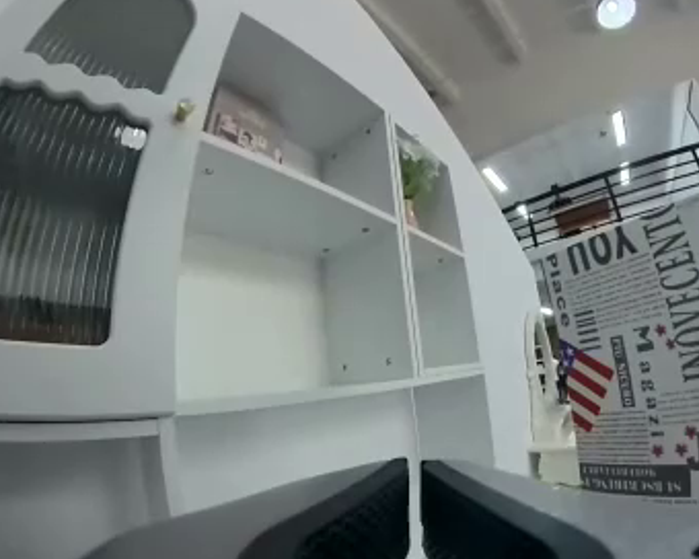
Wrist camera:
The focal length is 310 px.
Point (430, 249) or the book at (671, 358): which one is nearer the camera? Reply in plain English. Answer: Between point (430, 249) and the book at (671, 358), the one closer to the camera is the book at (671, 358).
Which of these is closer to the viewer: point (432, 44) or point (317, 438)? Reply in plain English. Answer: In the comparison between point (432, 44) and point (317, 438), the closer to the camera is point (317, 438).
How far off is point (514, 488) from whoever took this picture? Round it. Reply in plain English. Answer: Looking through the camera, point (514, 488) is about 7 cm away.
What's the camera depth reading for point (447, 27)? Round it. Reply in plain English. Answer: Relative to the camera, point (447, 27) sits at a depth of 425 cm.
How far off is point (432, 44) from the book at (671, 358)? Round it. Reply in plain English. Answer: The distance separating the book at (671, 358) and point (432, 44) is roughly 604 cm.
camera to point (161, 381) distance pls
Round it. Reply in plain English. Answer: In camera coordinates, point (161, 381) has a depth of 26 cm.
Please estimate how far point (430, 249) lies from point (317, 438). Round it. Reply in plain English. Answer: The distance from point (430, 249) to point (317, 438) is 51 cm.
